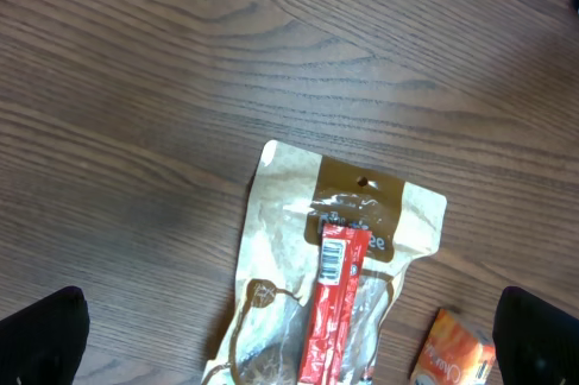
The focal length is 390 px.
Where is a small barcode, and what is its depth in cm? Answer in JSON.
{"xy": [332, 254], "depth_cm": 26.4}
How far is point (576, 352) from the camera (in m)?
0.066
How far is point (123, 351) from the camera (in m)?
0.291
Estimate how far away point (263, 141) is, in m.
0.280
